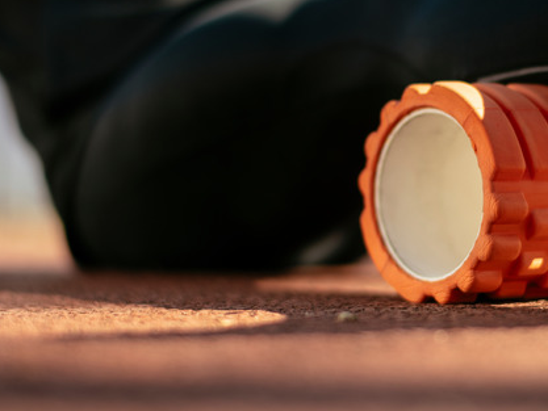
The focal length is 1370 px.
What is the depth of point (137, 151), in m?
1.115
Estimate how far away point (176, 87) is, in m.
1.071
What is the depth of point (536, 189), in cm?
81.7
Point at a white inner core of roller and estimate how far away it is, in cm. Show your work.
Location: (429, 194)
Endpoints: (426, 109), (431, 280)
Size in pixels = sqrt((431 - 426)^2 + (280 - 109)^2) = 171 px
Real size: about 11.6 cm
Depth = focal length * real size / size in pixels = 1370 * 11.6 / 171 = 92.9 cm
